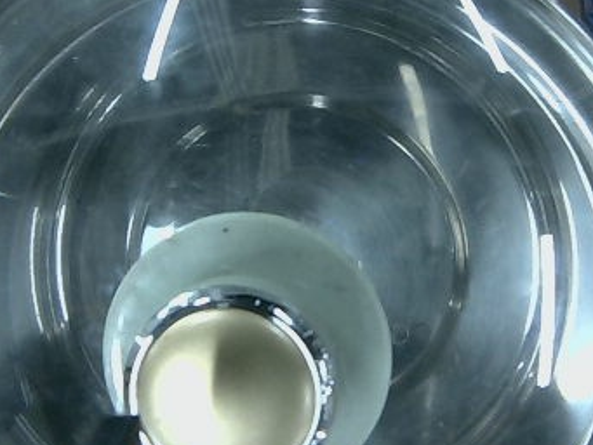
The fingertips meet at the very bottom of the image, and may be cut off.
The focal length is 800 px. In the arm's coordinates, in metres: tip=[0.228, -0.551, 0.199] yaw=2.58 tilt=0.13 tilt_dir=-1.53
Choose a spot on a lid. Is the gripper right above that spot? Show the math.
Lid: pixel (336, 66)
Going straight down, the gripper lands at: (383, 390)
Gap right in the image: about -0.016 m
Gap up in the image: about 0.086 m
Image right, in the arm's axes = (cos(yaw), sin(yaw)) = (cos(2.58), sin(2.58)) = (-0.846, 0.533)
Image up, in the arm's axes = (-sin(yaw), cos(yaw)) = (-0.533, -0.846)
Move = gap right * image right + gap up * image up = -0.016 * (-0.846, 0.533) + 0.086 * (-0.533, -0.846) = (-0.032, -0.081) m
New position = tip + move = (0.228, -0.551) + (-0.032, -0.081) = (0.196, -0.632) m
Length of the move = sqrt((-0.032)^2 + (-0.081)^2) = 0.087 m
Lined up (within 0.02 m)? 0.087 >= 0.02, so no
